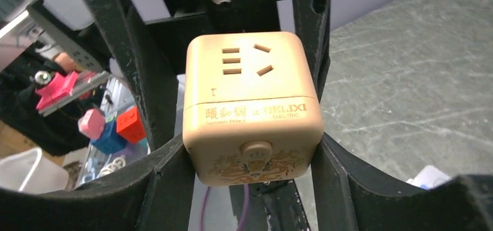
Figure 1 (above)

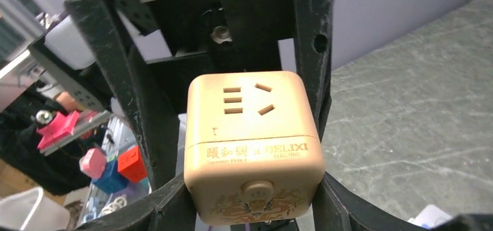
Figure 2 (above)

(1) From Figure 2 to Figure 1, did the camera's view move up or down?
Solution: down
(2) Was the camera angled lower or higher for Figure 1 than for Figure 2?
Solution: lower
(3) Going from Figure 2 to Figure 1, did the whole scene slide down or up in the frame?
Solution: up
